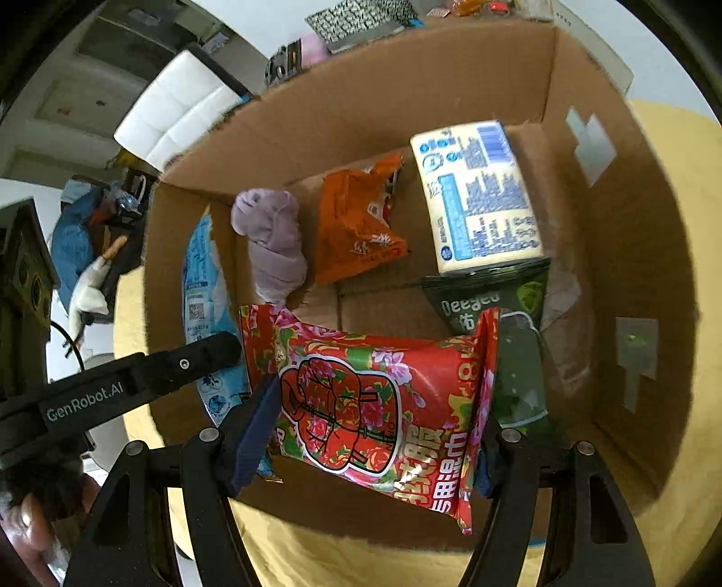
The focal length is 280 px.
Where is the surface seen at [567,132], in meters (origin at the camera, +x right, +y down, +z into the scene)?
(0.139, -0.113, 0.119)

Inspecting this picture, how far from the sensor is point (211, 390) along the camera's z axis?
11.5 cm

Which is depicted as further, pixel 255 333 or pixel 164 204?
pixel 164 204

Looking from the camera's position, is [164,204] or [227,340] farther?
[164,204]

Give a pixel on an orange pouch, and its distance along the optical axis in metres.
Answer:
[356, 221], 0.151 metres

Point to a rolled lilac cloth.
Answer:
(273,239)

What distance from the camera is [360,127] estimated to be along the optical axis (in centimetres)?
15.4

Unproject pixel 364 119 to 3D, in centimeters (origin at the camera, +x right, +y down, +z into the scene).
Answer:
(0.3, -11.4, 14.6)

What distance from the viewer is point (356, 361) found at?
0.092m

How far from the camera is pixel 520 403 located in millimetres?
104

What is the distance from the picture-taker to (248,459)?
2.75 inches

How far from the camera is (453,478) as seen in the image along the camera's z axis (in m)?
0.073

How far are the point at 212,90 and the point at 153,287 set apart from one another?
0.485 m

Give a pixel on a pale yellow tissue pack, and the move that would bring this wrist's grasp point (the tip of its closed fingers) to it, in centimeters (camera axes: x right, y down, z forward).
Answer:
[478, 198], offset (5.4, -8.4, -1.6)

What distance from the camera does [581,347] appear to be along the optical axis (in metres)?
0.128

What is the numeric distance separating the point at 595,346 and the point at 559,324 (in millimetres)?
31

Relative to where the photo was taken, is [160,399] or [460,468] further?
[160,399]

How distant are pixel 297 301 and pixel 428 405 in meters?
0.147

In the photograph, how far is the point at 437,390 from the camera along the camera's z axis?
77 mm

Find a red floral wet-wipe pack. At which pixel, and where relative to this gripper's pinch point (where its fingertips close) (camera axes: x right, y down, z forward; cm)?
(374,401), offset (0.4, -0.4, -4.1)

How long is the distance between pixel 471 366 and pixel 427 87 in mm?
147

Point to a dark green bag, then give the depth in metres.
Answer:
[510,325], 0.112 metres
